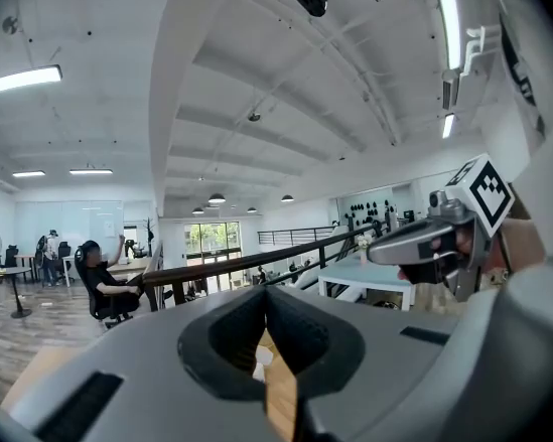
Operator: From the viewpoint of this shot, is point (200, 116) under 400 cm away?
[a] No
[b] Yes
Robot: [b]
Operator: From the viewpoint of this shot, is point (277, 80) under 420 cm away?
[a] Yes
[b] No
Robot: [a]
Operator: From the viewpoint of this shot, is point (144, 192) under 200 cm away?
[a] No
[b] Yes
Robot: [a]
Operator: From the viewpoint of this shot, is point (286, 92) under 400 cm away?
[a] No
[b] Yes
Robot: [b]
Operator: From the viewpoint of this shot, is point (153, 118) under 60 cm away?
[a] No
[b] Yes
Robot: [a]
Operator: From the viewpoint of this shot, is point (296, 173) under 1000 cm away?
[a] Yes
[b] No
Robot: [a]
